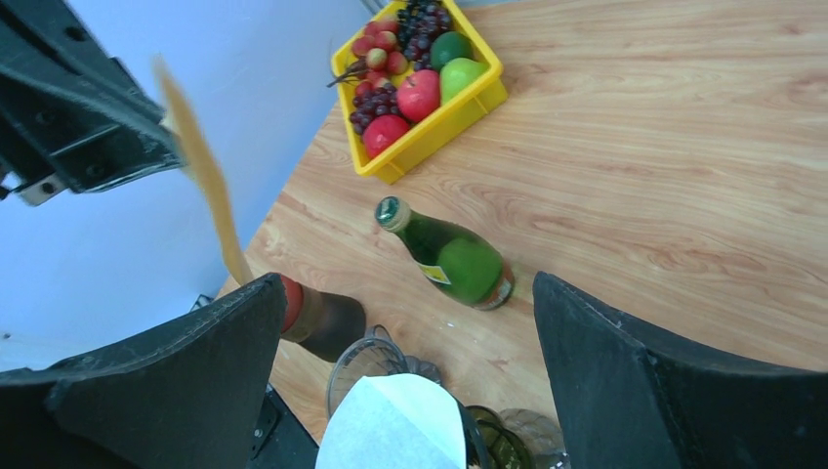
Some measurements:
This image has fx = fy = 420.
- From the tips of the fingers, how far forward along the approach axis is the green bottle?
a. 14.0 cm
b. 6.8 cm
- a.
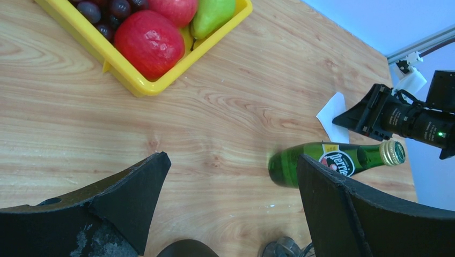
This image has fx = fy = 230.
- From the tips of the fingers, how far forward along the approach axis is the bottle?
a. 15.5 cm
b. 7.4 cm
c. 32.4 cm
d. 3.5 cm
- b.
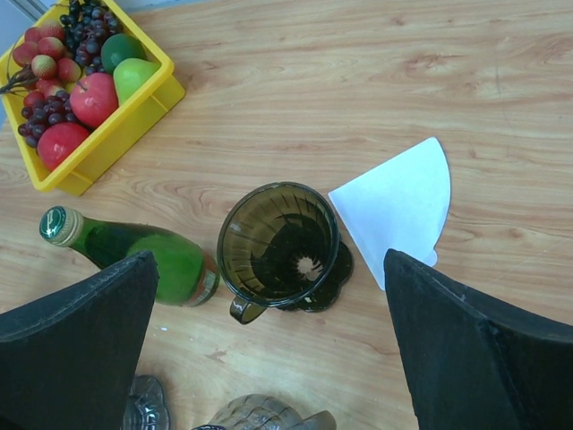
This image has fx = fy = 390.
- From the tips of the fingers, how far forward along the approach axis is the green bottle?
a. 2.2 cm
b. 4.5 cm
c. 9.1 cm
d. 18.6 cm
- c.
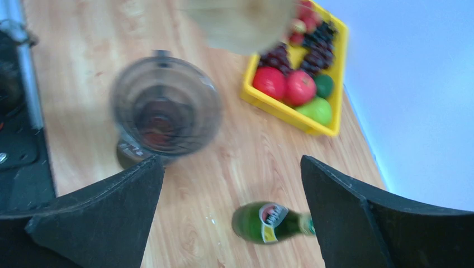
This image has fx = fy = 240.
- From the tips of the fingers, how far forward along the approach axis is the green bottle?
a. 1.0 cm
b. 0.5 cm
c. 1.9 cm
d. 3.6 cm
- d.
